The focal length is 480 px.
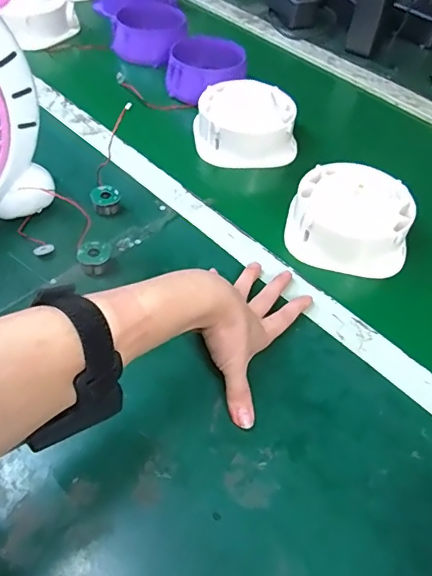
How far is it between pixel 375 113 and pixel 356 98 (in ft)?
0.15

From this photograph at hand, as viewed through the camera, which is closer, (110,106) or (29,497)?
(29,497)

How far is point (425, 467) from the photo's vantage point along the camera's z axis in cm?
37.1

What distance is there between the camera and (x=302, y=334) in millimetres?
453

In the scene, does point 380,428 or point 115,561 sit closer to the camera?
point 115,561

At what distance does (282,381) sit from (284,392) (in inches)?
0.43

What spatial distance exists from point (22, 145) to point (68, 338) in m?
0.28

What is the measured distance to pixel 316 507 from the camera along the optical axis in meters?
0.35

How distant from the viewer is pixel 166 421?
15.24 inches

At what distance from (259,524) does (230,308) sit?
159mm

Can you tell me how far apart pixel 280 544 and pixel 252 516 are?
2.7 cm

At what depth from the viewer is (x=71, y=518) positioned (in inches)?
13.36

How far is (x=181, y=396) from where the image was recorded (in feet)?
1.31

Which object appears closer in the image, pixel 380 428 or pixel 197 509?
pixel 197 509

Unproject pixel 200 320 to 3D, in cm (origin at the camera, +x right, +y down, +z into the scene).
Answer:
(-1.1, 2.4, 35.5)

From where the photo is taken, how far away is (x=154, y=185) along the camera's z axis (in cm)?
57.4

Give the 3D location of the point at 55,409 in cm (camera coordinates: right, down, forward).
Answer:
(-9.5, 7.2, 28.1)

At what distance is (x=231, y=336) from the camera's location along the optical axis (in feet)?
1.24

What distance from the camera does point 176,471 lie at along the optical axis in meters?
0.36

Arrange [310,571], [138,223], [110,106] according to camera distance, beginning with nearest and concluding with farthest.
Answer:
[310,571]
[138,223]
[110,106]

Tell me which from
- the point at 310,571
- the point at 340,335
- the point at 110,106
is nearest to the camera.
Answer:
the point at 310,571

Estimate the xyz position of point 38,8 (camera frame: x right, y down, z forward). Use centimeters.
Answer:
(-28.2, -44.5, 78.3)

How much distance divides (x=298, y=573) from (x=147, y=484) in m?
0.12
